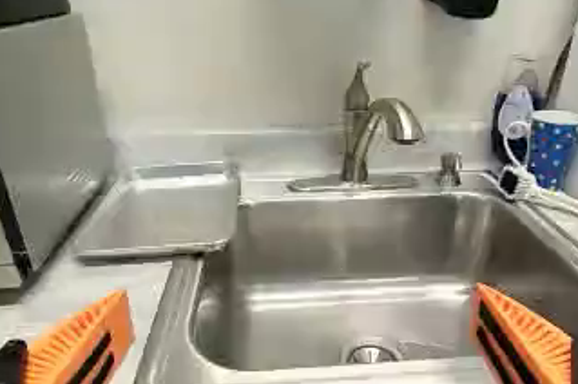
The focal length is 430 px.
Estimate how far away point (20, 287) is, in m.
0.585
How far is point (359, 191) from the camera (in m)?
0.847
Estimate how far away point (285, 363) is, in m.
0.737
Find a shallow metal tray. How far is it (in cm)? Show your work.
Location: (162, 209)
Edges: (91, 215), (236, 208)
Size in pixels = √((236 − 91)² + (215 − 208)²) = 145 px
True size ≈ 23.9 cm
Distance from the camera = focal length × true size / size in pixels = 430 × 23.9 / 145 = 70.9 cm
